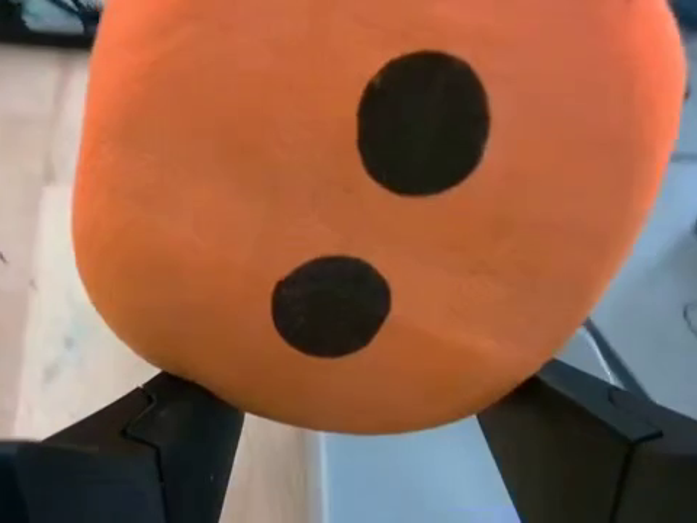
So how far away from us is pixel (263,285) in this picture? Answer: It's about 6.6 centimetres away.
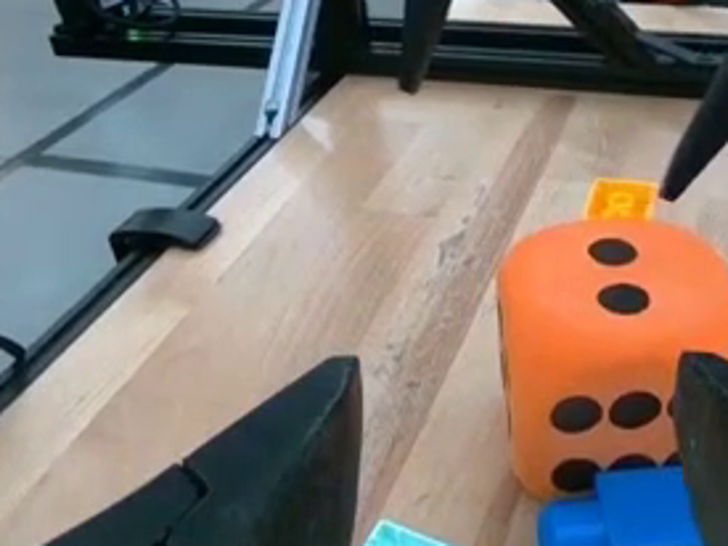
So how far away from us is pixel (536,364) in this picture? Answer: It's about 27.7 centimetres away.
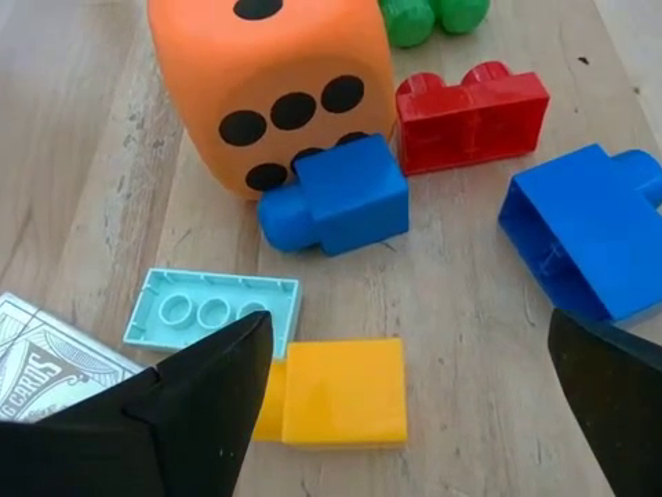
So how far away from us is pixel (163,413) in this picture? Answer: It's about 6.3 centimetres away.
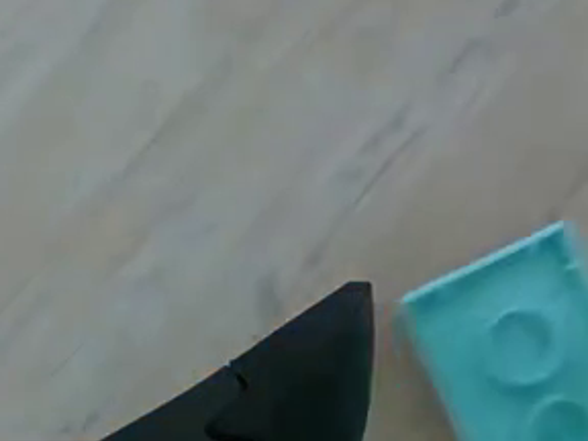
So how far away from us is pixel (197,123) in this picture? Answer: It's about 13.8 centimetres away.
